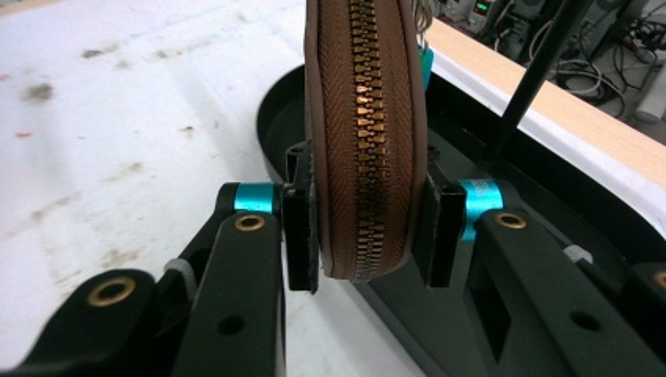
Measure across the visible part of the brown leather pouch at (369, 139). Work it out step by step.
Real size ≈ 3.0 cm
Opposite edges: (312, 141), (425, 138)
Size in the image = √((425 - 312)² + (141 - 138)²) = 113 px
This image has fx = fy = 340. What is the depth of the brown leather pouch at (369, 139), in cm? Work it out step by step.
Distance from the camera = focal length × real size / size in the image = 340 × 3.0 / 113 = 9.0 cm
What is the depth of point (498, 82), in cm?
33.6
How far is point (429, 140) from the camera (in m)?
0.276
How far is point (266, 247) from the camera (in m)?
0.068
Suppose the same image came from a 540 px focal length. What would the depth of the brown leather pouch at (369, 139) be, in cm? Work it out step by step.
Distance from the camera = focal length × real size / size in the image = 540 × 3.0 / 113 = 14.3 cm
